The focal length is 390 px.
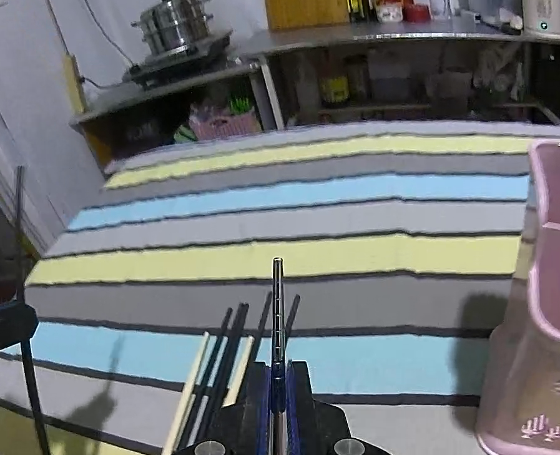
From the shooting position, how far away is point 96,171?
140.4cm

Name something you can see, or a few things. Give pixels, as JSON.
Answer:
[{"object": "thin silver chopstick", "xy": [276, 309]}]

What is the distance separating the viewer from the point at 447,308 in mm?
250

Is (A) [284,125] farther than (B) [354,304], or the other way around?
(A) [284,125]

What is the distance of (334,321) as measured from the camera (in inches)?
10.48

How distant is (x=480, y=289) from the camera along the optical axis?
256 millimetres

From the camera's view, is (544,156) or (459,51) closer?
(544,156)

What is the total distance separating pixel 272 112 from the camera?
3.968 feet

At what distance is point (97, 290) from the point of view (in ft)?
1.175

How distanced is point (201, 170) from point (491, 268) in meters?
0.387

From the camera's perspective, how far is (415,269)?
287 millimetres

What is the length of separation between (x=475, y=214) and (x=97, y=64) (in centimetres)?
156.7

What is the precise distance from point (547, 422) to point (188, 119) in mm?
1392

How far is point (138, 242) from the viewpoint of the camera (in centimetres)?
40.9

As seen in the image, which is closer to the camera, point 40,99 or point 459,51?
point 40,99

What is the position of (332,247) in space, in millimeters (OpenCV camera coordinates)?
(45, 17, 330)

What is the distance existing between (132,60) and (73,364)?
162.3 cm

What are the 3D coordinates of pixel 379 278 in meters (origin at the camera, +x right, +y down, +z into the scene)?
(0.077, 0.038, 0.287)
